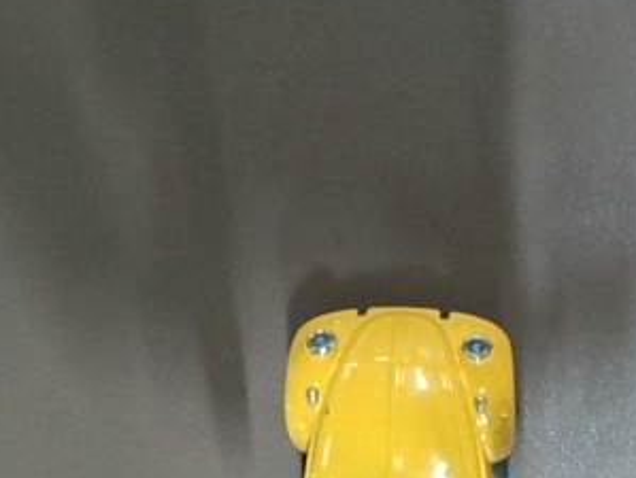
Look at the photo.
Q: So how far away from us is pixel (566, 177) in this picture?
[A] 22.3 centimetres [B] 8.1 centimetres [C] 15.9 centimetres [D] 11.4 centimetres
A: C
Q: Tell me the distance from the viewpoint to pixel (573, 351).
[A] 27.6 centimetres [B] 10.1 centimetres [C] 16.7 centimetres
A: C
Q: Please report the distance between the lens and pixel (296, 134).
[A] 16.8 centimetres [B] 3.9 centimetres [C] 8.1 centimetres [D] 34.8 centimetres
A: A
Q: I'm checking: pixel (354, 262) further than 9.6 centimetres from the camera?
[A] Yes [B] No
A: A
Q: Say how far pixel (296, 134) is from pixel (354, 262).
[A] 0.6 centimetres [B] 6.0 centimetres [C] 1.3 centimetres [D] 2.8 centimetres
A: D
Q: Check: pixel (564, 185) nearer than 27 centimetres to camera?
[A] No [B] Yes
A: B
